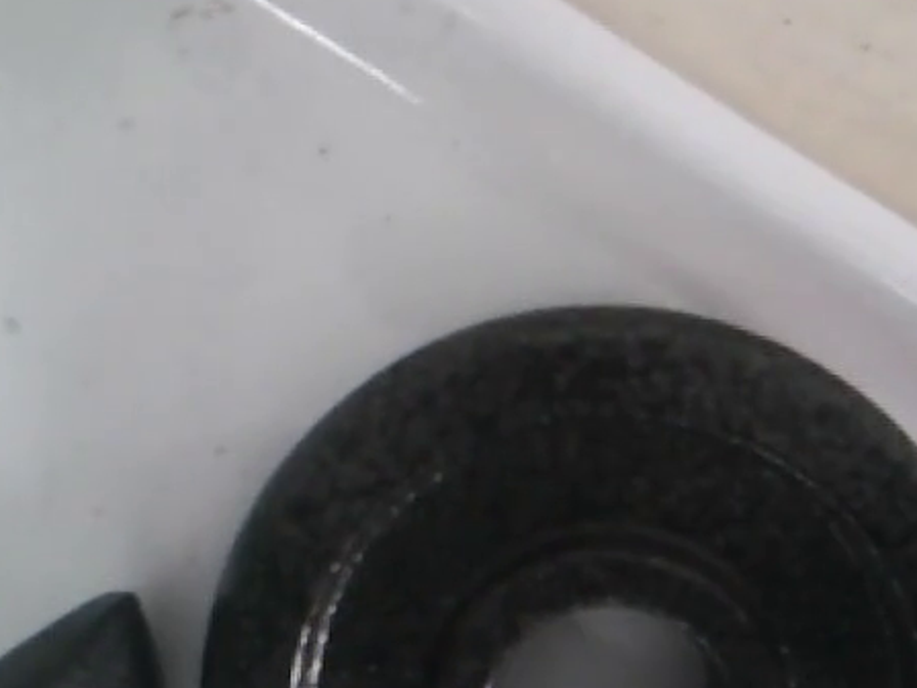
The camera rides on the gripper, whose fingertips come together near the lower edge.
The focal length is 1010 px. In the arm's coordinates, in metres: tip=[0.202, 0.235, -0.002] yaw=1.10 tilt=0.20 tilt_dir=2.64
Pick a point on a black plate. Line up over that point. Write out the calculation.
Black plate: pixel (422, 553)
Where the gripper would land: (572, 667)
Gap right in the image ≈ -0.017 m
Gap up in the image ≈ 0.017 m
Image right, in the arm's axes = (cos(yaw), sin(yaw)) = (cos(1.10), sin(1.10)) = (0.454, 0.891)
Image up, in the arm's axes = (-sin(yaw), cos(yaw)) = (-0.891, 0.454)
Move = gap right × image right + gap up × image up = -0.017 × (0.454, 0.891) + 0.017 × (-0.891, 0.454) = (-0.023, -0.007) m
Goal = tip + move = (0.202, 0.235) + (-0.023, -0.007) = (0.179, 0.228) m
Length of the move = √((-0.023)² + (-0.007)²) = 0.024 m
Already lined up (within 0.02 m)? 0.024 ≥ 0.02, so no
